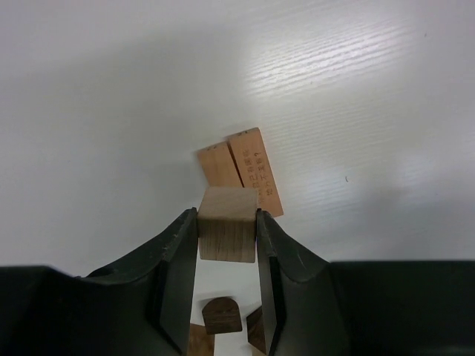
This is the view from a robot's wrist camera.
In distance from the camera, the tan cube @ column 226, row 213 compared with the dark brown curved block @ column 221, row 315 is closer.
Looking at the image, the tan cube @ column 226, row 213 is positioned relative to the dark brown curved block @ column 221, row 315 in this vertical direction: up.
